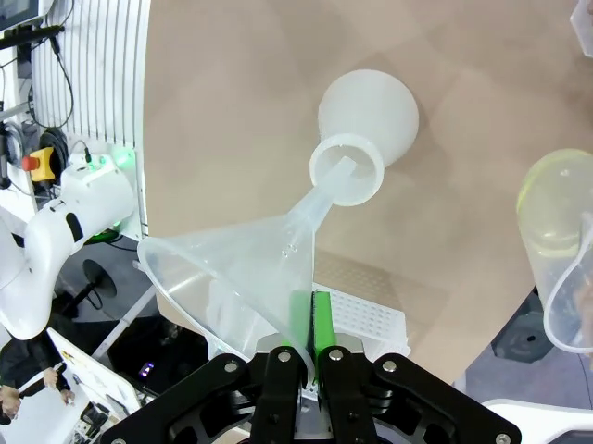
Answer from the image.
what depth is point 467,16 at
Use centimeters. 25.3 centimeters
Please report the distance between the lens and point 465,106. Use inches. 11.9 inches
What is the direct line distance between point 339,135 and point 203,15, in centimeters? 26.2 centimeters
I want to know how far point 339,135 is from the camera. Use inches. 8.0 inches
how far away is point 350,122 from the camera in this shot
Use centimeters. 21.6 centimeters
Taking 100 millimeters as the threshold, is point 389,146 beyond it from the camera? yes
